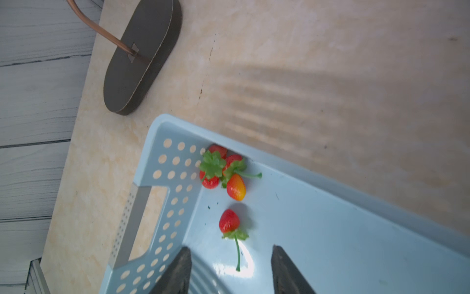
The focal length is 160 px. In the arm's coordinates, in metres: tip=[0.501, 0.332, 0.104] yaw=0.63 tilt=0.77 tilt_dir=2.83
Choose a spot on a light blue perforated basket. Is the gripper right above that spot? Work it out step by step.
Light blue perforated basket: at (358, 246)
Spot straight below the gripper: (272, 218)
Error right in the image: about 0.068 m
Error up in the image: about -0.011 m
Image right, in the arm's axes = (cos(yaw), sin(yaw)) = (cos(0.63), sin(0.63)) = (0.808, 0.589)
Image up, in the arm's axes = (-sin(yaw), cos(yaw)) = (-0.589, 0.808)
Move = error right * image right + error up * image up = 0.068 * (0.808, 0.589) + (-0.011) * (-0.589, 0.808) = (0.061, 0.031) m
Goal = tip + move = (0.501, 0.332) + (0.061, 0.031) = (0.562, 0.363) m
Distance to move = sqrt(0.061^2 + 0.031^2) = 0.068 m
Lined up (within 0.02 m)? 0.068 >= 0.02, so no
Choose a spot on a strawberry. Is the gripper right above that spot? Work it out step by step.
Strawberry: at (211, 183)
Spot straight below the gripper: (272, 218)
Error right in the image: about -0.064 m
Error up in the image: about 0.031 m
Image right, in the arm's axes = (cos(yaw), sin(yaw)) = (cos(0.63), sin(0.63)) = (0.808, 0.589)
Image up, in the arm's axes = (-sin(yaw), cos(yaw)) = (-0.589, 0.808)
Move = error right * image right + error up * image up = -0.064 * (0.808, 0.589) + 0.031 * (-0.589, 0.808) = (-0.070, -0.013) m
Goal = tip + move = (0.501, 0.332) + (-0.070, -0.013) = (0.431, 0.319) m
Distance to move = sqrt((-0.070)^2 + (-0.013)^2) = 0.071 m
Lined up (within 0.02 m)? 0.071 >= 0.02, so no
